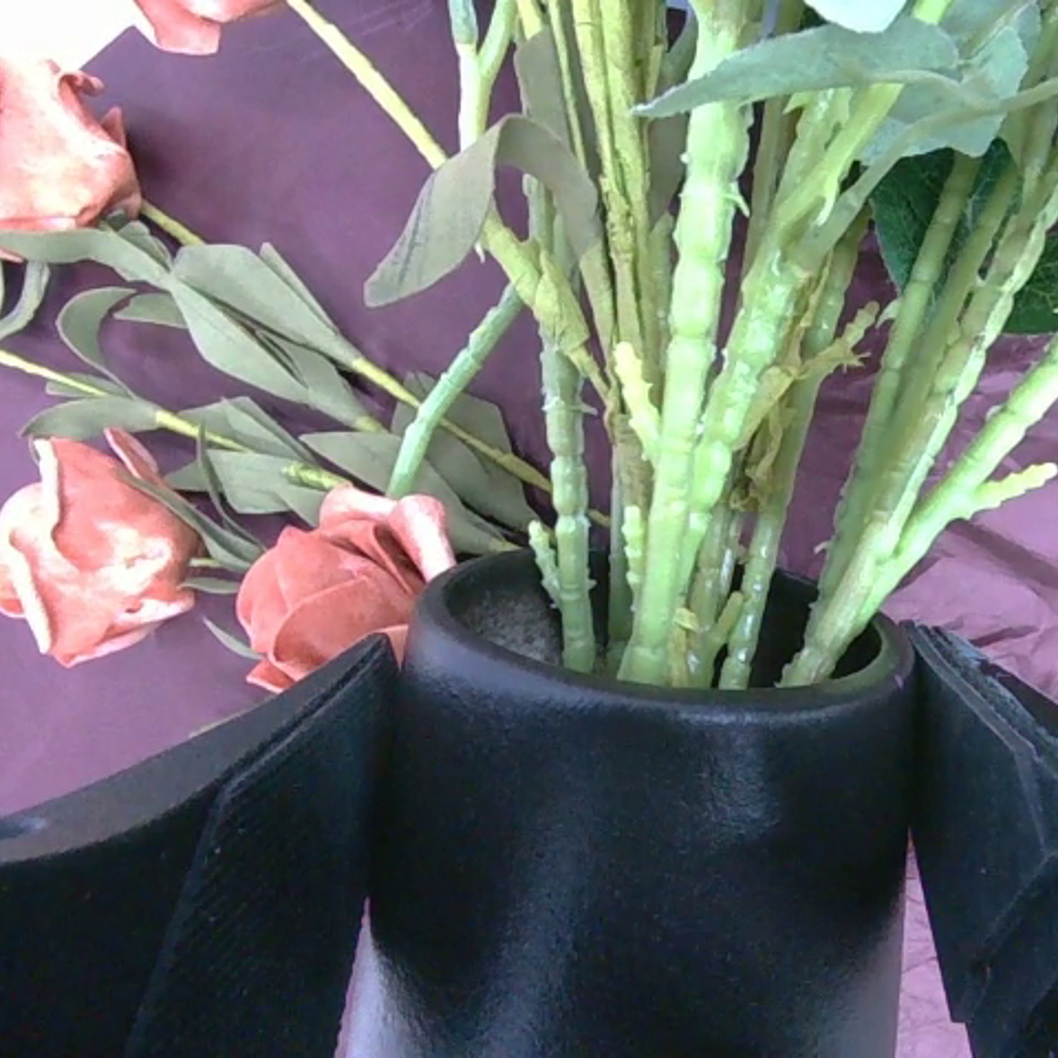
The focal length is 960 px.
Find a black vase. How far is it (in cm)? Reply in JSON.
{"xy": [640, 854], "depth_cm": 10.2}
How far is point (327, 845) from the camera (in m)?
0.11
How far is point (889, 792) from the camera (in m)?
0.12
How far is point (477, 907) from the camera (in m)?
0.11
